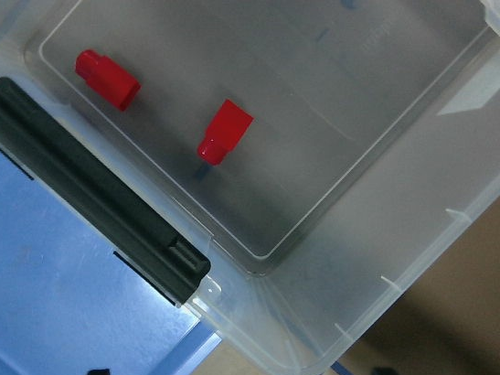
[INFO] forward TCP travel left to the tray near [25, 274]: 27.5 centimeters
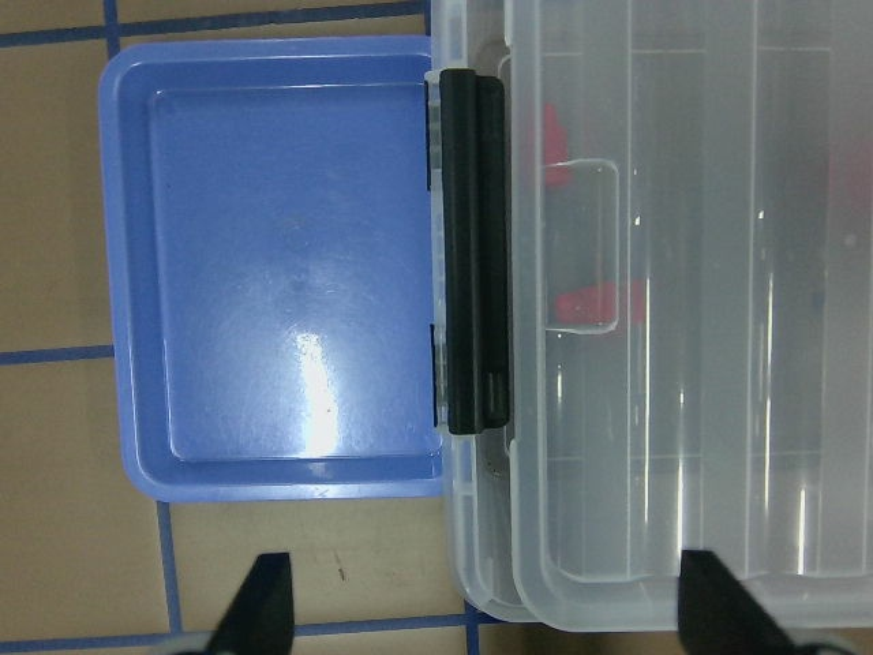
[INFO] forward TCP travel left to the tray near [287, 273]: 32.9 centimeters
